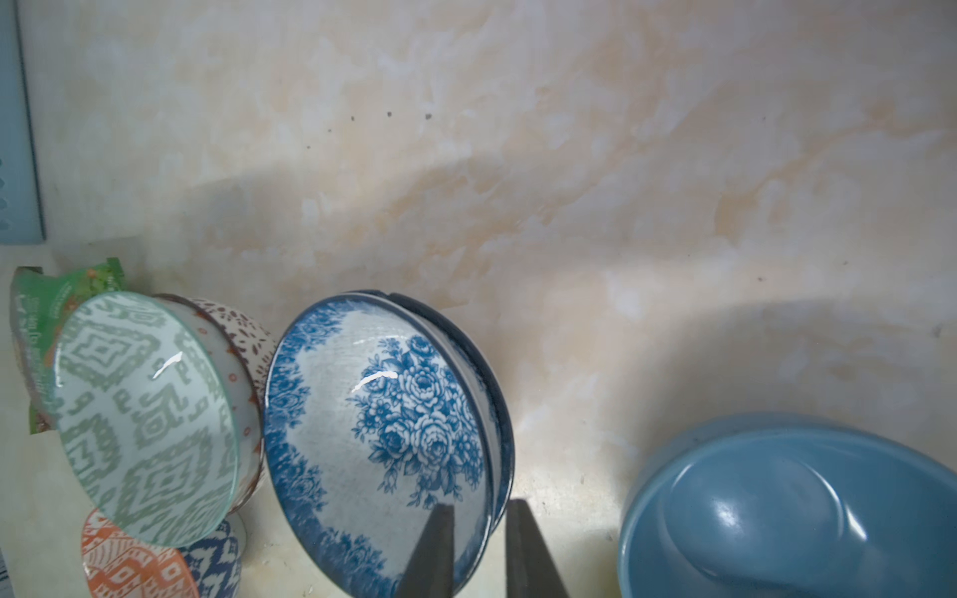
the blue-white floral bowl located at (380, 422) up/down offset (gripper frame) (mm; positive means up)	-37
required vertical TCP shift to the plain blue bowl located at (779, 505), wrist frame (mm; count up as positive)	-47
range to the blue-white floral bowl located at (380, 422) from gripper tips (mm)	93
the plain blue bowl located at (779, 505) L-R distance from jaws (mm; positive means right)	+131
